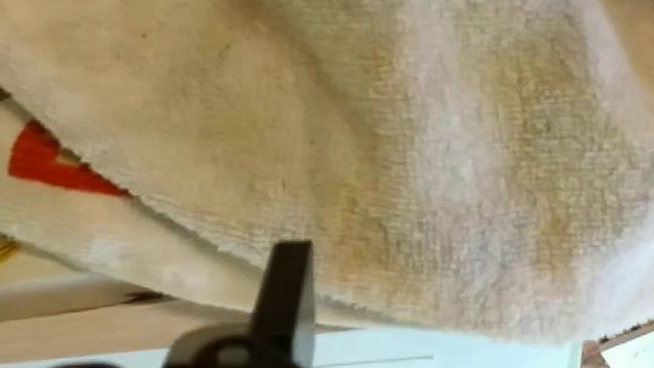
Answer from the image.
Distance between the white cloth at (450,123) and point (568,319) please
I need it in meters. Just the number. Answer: 0.058
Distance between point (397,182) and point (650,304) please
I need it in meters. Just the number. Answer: 0.076
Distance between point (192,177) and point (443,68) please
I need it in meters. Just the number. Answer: 0.069
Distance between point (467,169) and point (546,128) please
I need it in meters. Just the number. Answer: 0.021
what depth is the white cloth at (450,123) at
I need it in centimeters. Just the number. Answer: 19.5
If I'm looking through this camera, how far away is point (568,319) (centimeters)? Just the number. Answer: 20.5
